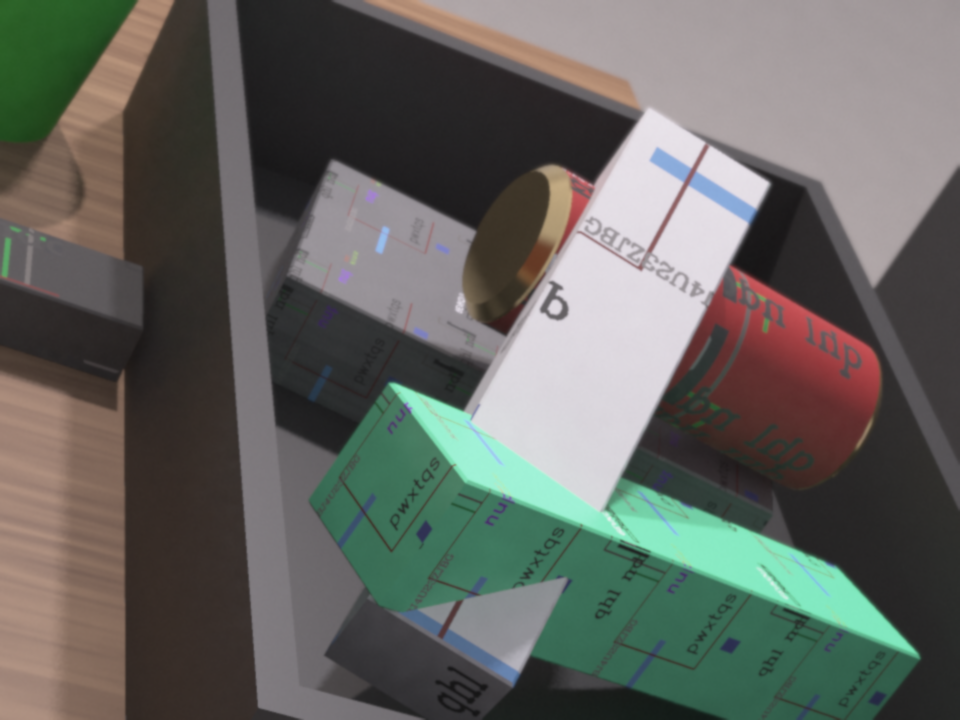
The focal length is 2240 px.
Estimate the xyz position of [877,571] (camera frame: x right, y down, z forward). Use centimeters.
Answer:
(13.1, 7.0, 73.8)

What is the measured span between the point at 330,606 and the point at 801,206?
12.08 inches

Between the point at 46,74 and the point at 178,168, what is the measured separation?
72 mm

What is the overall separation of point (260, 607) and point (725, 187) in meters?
0.222

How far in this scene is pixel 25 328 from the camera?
2.182 ft

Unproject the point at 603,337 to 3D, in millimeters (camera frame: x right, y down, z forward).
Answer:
(34, -6, 618)

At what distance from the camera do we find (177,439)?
60.5cm

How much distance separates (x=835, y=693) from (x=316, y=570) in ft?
0.513

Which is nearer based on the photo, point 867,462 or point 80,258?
point 80,258

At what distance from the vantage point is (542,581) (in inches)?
22.71

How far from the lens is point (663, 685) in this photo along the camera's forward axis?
0.621 m

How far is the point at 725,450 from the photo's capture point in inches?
28.08

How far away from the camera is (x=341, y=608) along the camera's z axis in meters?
0.640

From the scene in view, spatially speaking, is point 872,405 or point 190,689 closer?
point 190,689

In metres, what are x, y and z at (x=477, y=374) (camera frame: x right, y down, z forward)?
(-0.001, 0.005, 0.707)

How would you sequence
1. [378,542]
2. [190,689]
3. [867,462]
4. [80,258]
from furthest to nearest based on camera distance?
[867,462]
[80,258]
[378,542]
[190,689]

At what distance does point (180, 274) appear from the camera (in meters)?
0.660

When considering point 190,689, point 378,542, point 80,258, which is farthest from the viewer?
point 80,258

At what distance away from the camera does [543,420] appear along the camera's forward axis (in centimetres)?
60.0

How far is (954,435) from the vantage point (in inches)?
42.96

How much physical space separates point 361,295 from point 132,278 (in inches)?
2.83

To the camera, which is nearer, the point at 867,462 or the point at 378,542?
the point at 378,542

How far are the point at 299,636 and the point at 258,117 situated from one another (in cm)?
25.6
